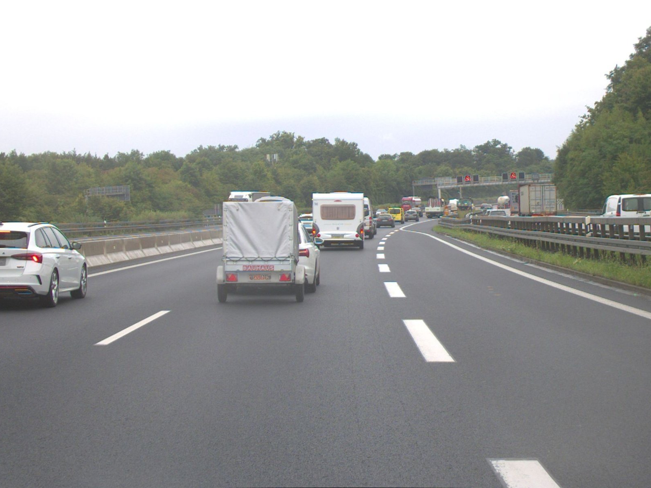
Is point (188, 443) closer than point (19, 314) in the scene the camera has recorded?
Yes

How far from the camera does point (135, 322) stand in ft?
65.9

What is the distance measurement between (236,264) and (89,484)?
15.9 meters

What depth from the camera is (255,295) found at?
78.2ft

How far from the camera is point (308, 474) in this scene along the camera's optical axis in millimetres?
8274

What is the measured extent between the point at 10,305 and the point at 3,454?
13.4 m

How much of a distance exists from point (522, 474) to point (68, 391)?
5.41 m

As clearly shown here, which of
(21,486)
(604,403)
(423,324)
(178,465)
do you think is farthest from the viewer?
(423,324)

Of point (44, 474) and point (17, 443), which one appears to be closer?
point (44, 474)

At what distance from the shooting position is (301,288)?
24.4 meters

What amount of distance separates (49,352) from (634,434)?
800cm

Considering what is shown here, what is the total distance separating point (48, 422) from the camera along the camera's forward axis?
10.4 metres

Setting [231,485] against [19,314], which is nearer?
[231,485]

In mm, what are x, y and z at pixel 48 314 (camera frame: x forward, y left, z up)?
(22426, 4452, -1117)

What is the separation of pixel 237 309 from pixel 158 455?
1400cm

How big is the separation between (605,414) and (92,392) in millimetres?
4314

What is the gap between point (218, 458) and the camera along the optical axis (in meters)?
8.86

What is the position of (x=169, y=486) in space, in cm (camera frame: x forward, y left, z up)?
(793, 89, -137)

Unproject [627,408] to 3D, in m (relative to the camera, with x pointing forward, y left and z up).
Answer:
(11.05, -2.39, -1.30)

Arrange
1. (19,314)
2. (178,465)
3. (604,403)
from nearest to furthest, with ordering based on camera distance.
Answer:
(178,465), (604,403), (19,314)

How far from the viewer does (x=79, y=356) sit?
15.4m

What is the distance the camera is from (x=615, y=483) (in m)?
7.93

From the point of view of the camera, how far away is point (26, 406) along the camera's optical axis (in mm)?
11242
